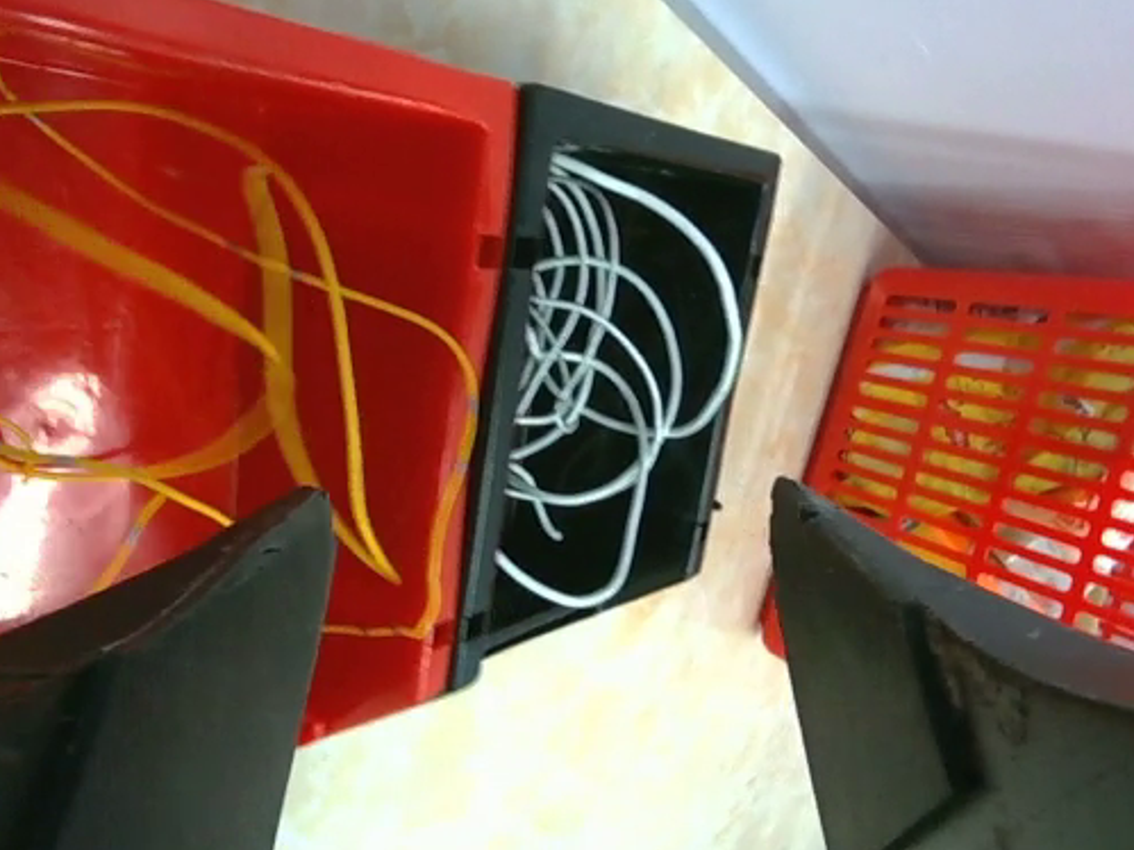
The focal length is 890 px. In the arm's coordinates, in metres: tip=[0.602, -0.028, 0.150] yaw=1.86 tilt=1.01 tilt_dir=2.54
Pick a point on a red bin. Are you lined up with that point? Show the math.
Red bin: at (144, 30)
Going straight down, the gripper lands at: (183, 381)
Gap right in the image: about -0.039 m
Gap up in the image: about 0.075 m
Image right, in the arm's axes = (cos(yaw), sin(yaw)) = (cos(1.86), sin(1.86)) = (-0.285, 0.958)
Image up, in the arm's axes = (-sin(yaw), cos(yaw)) = (-0.958, -0.285)
Move = gap right * image right + gap up * image up = -0.039 * (-0.285, 0.958) + 0.075 * (-0.958, -0.285) = (-0.061, -0.059) m
New position = tip + move = (0.602, -0.028) + (-0.061, -0.059) = (0.541, -0.087) m
Length of the move = sqrt((-0.061)^2 + (-0.059)^2) = 0.085 m
Lined up (within 0.02 m)? 0.085 >= 0.02, so no
